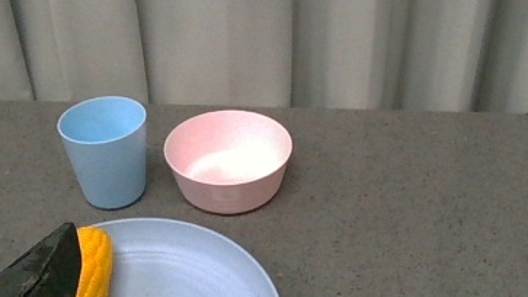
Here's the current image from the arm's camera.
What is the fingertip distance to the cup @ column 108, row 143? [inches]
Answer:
16.0 inches
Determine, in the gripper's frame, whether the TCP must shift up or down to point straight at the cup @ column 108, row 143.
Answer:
down
